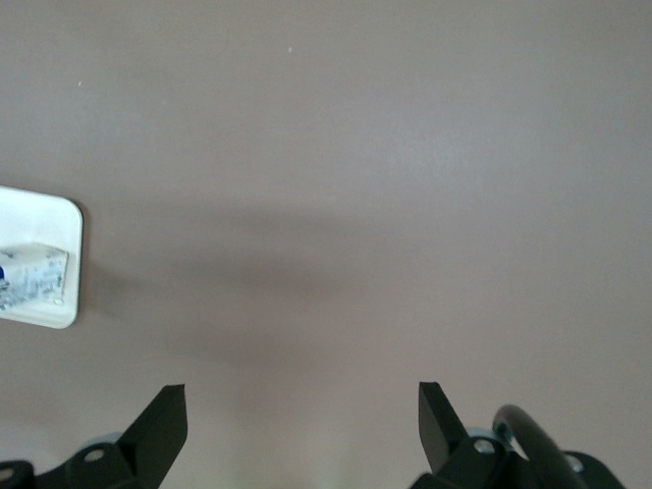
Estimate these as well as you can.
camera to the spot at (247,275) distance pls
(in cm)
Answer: 62.6 cm.
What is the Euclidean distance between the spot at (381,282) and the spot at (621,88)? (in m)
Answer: It comes to 0.425 m.
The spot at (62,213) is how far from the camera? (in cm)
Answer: Somewhere near 62.5 cm.
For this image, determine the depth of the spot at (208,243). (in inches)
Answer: 24.5 in, roughly.
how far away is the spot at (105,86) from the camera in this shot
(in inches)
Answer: That's 23.4 in.
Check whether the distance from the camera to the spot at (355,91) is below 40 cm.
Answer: nope
